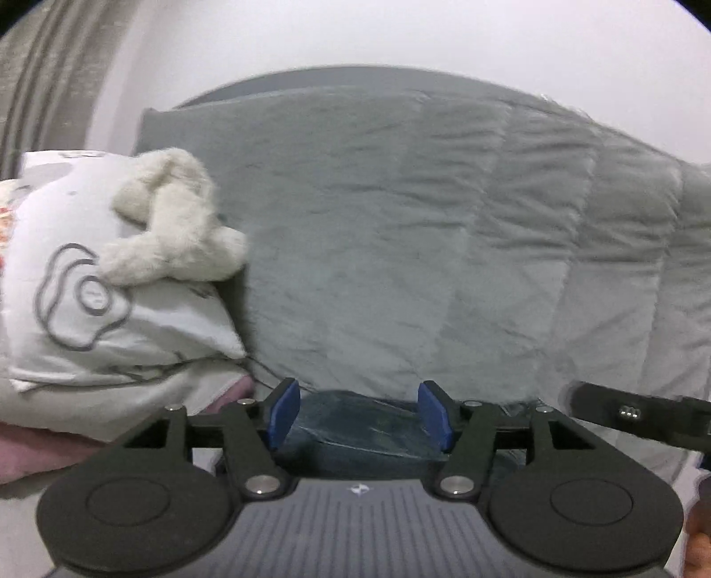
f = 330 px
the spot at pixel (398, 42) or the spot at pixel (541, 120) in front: spot at pixel (541, 120)
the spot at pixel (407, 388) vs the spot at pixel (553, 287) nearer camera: spot at pixel (553, 287)
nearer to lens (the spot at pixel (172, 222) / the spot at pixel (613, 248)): spot at pixel (613, 248)
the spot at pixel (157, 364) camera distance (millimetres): 396
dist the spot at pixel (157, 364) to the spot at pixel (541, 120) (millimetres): 649
